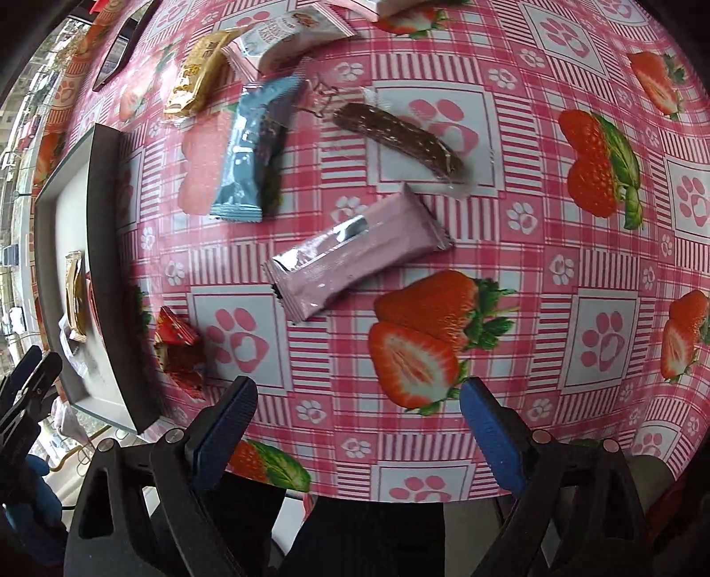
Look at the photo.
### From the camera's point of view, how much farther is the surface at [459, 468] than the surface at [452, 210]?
around 1.4 inches

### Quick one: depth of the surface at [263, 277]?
around 6.3 inches

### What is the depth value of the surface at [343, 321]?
around 6.3 inches

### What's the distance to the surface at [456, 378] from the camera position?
around 6.3 inches

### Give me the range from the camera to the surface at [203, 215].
around 6.2 inches

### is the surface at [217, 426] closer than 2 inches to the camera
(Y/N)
N

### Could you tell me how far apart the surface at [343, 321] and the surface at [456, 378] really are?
around 3.1 inches

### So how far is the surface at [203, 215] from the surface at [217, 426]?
around 5.6 inches

